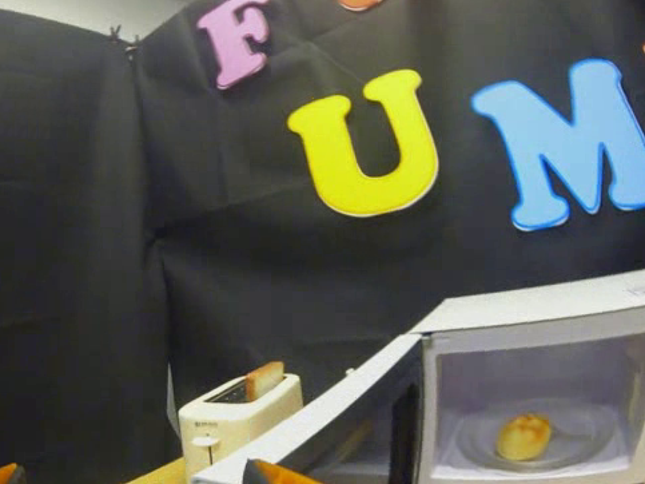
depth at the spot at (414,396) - 41.9 cm
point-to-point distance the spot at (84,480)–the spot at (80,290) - 50.7 cm
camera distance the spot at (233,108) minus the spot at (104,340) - 18.4 cm
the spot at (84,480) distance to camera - 71.8 cm
